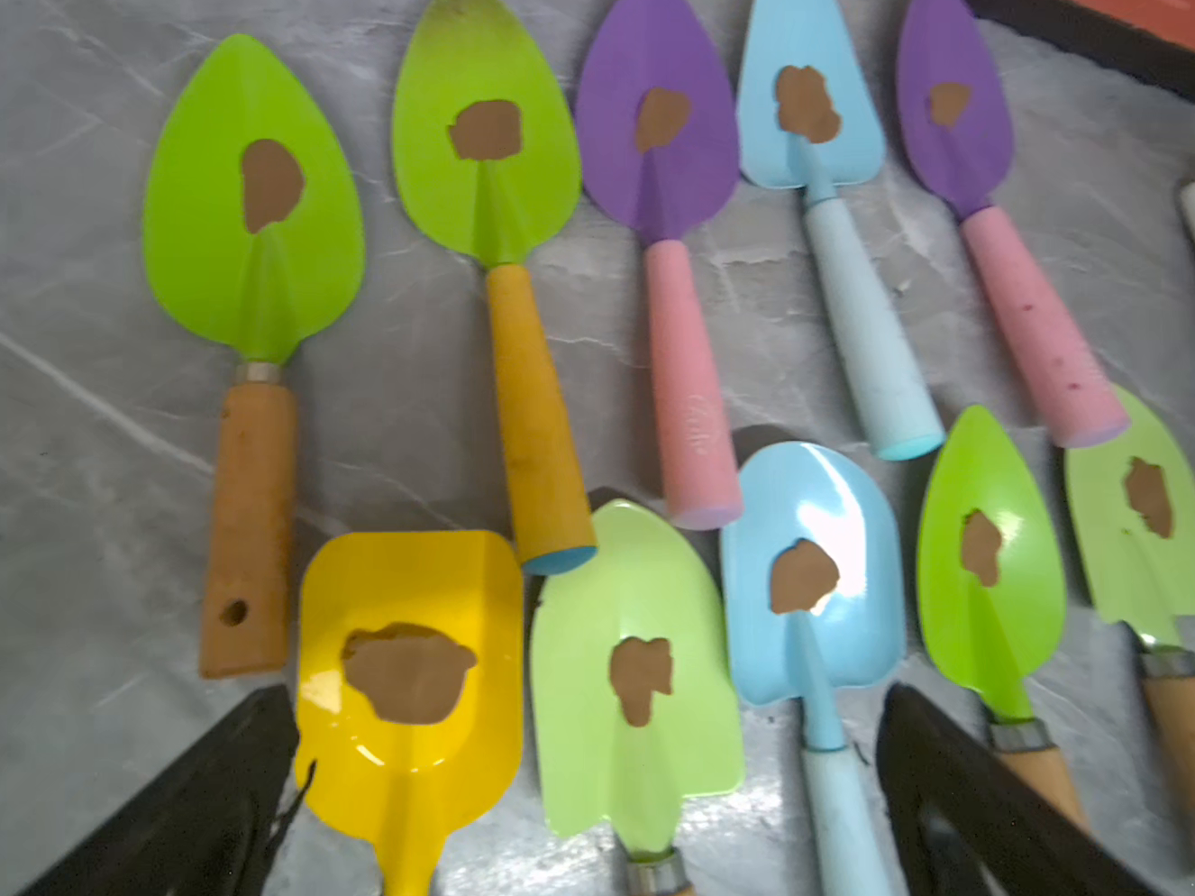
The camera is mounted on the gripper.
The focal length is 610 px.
How broad is the brown soil blob? (in millimeters)
Answer:
Approximately 40 millimeters
what is distance of the yellow trowel located at 414,748 to the camera
(in millimeters)
Answer:
Approximately 193 millimeters
Give the depth of the brown soil blob relative to the camera. (in millimeters)
Answer:
Approximately 193 millimeters
Taking depth into account, what's the distance between the brown soil blob located at 409,674 and the light green trowel located at 633,674? (in millimeters)
Answer:
Approximately 76 millimeters
